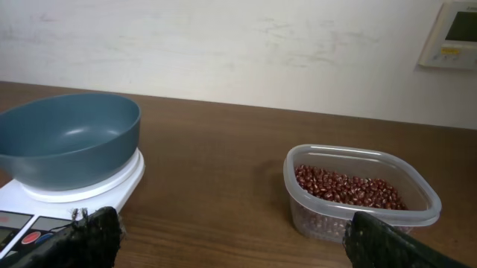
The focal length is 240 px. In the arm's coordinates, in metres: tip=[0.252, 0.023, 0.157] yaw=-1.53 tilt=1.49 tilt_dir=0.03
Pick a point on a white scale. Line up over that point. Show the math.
White scale: at (35, 209)
Going straight down, the gripper lands: below the picture
Gap right in the picture ≈ -0.223 m
Gap up in the picture ≈ 0.129 m
Picture right, in the arm's axes = (cos(yaw), sin(yaw)) = (cos(-1.53), sin(-1.53)) = (0.041, -0.999)
Picture up, in the arm's axes = (-sin(yaw), cos(yaw)) = (0.999, 0.041)
Move = gap right × picture right + gap up × picture up = -0.223 × (0.041, -0.999) + 0.129 × (0.999, 0.041) = (0.120, 0.228) m
Target = tip + move = (0.252, 0.023) + (0.120, 0.228) = (0.372, 0.251) m
Length of the move = √(0.120² + 0.228²) = 0.258 m
Already lined up (within 0.02 m)? 0.258 ≥ 0.02, so no
